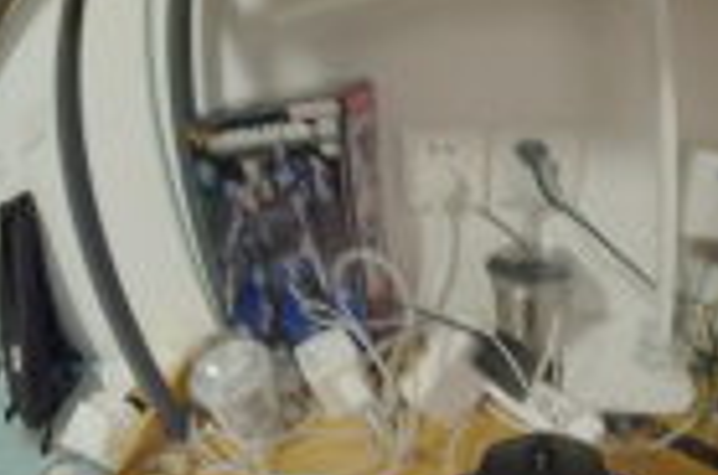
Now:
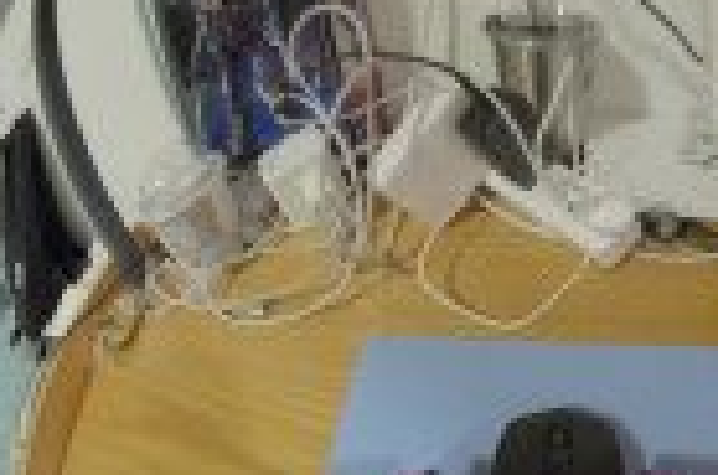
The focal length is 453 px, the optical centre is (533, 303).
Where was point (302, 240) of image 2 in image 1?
[337, 426]
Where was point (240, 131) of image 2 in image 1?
[270, 317]
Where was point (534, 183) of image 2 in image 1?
[526, 398]
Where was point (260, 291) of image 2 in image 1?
[311, 471]
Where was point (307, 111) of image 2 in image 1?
[336, 315]
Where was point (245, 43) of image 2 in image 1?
[281, 247]
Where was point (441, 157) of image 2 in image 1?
[458, 380]
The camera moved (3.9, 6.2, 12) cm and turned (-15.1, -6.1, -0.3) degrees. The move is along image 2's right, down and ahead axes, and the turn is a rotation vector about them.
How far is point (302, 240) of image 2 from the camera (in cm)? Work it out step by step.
Match in image 1: (337, 426)
Lens distortion: too large to triangulate
Depth ≈ 34.1 cm
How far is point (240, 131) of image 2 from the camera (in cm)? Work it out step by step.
Match in image 1: (270, 317)
Lens distortion: too large to triangulate
Depth ≈ 35.0 cm
